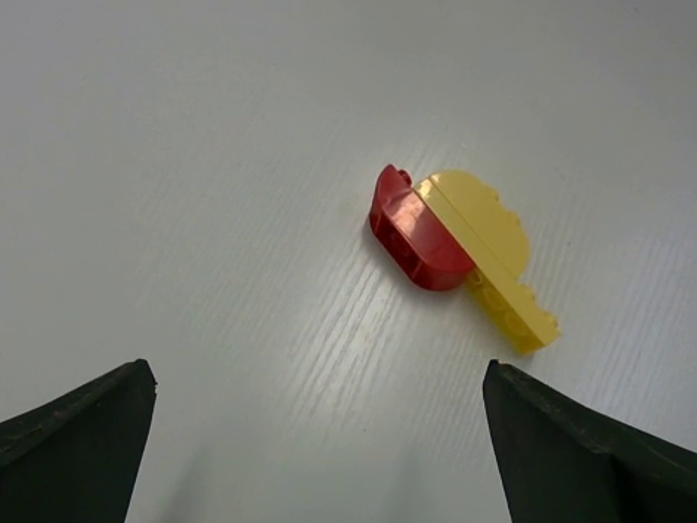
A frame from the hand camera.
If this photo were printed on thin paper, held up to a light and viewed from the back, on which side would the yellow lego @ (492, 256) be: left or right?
left

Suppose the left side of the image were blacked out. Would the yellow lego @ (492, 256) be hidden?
no

